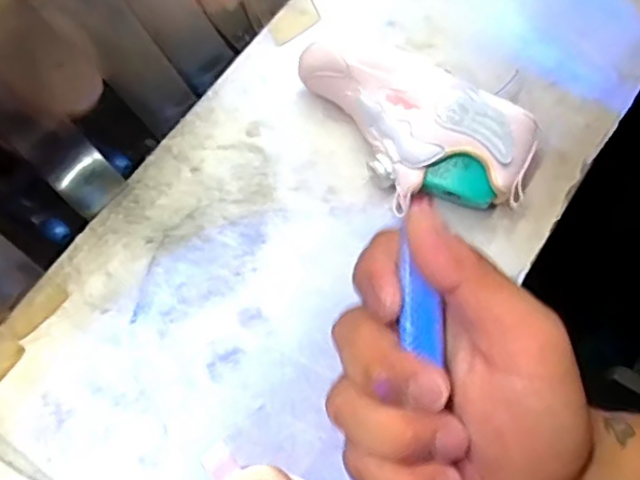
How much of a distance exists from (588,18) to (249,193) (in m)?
0.323

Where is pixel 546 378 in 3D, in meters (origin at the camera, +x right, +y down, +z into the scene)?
(0.078, 0.048, 0.219)

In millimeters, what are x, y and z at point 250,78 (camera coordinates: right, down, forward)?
(-56, -133, 539)

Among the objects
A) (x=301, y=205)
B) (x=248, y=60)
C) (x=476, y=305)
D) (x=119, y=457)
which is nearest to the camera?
(x=476, y=305)

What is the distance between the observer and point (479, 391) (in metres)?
0.227

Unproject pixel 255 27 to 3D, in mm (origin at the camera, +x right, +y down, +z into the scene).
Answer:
(-55, -182, 563)

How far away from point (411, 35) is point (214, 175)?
0.204m

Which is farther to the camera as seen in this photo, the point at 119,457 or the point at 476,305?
the point at 119,457

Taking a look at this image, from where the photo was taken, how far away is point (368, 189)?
0.495 metres

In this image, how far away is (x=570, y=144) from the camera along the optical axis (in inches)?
19.63

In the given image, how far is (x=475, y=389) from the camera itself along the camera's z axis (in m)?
0.228

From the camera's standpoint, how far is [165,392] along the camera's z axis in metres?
0.454

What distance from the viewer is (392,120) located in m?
0.459

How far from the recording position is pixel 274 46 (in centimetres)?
55.3

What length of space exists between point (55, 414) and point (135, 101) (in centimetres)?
23.8

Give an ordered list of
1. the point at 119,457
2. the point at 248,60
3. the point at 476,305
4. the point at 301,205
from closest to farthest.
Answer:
the point at 476,305
the point at 119,457
the point at 301,205
the point at 248,60

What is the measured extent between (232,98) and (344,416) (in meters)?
0.353

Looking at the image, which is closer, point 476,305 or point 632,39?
point 476,305

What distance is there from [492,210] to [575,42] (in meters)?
0.176

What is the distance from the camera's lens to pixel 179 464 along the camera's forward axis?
1.425 feet

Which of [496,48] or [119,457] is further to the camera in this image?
[496,48]

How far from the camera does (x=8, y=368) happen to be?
0.464 m

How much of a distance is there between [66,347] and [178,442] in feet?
0.348
